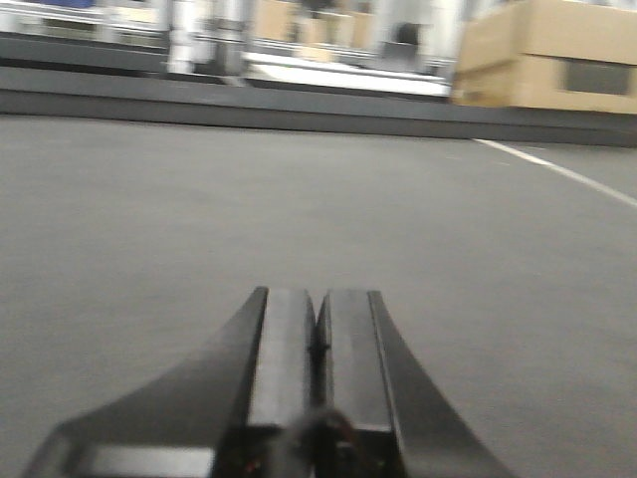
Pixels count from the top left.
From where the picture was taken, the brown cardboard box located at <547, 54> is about 117.9 cm away.
